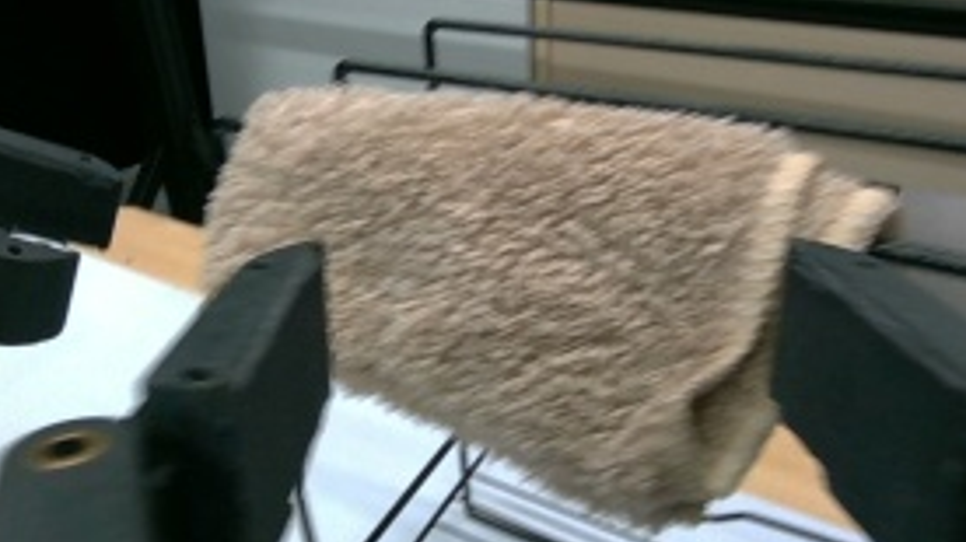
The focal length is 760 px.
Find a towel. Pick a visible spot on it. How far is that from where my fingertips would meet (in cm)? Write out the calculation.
Where the fingertips would meet: at (545, 285), depth ≈ 11.2 cm
Towel: at (554, 232), depth ≈ 13.8 cm
Ahead = object depth − fingertip depth = 13.8 − 11.2 = 2.6 cm
Right of the fingertips ≈ 0.4 cm
Down from the fingertips ≈ -0.8 cm
Total distance = √(ahead² + right² + down²) = √(2.6² + 0.4² + (-0.8)²) = 2.7 cm
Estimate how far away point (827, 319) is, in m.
0.09
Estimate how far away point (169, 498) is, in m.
0.07
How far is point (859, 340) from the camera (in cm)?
7.9
